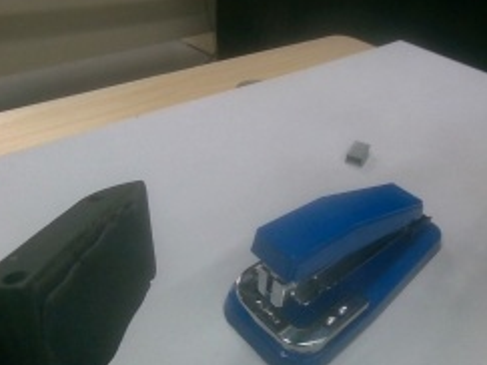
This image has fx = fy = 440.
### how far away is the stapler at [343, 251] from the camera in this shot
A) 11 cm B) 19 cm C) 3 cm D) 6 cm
B)

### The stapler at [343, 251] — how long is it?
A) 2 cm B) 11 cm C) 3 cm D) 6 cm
B)

